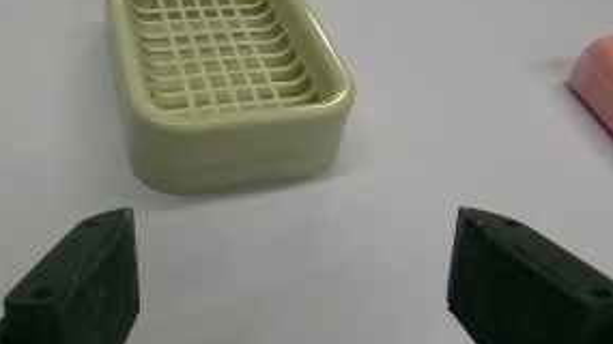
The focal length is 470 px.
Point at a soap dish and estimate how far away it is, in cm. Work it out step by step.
Location: (233, 76)
Edge pixels: (119, 79), (329, 46)
Size in the image = sqrt((329 - 119)**2 + (79 - 46)**2) = 213 px
Actual size ~ 8.4 cm
Depth = focal length * actual size / size in the image = 470 * 8.4 / 213 = 18.5 cm
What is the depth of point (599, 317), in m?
0.065
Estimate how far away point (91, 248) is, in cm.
8.1
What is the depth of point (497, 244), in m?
0.084
